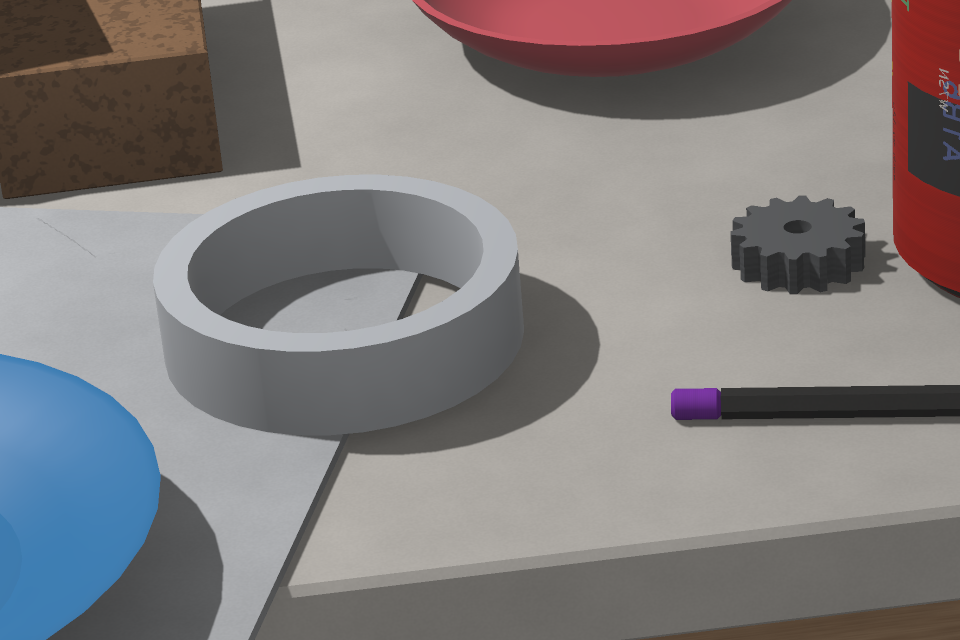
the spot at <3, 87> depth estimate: 83.9 cm
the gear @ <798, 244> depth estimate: 77.5 cm
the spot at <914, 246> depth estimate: 76.5 cm
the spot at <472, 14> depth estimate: 92.7 cm
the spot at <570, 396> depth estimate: 73.8 cm
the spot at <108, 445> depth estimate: 69.3 cm
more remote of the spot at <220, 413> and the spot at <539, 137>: The spot at <539, 137>
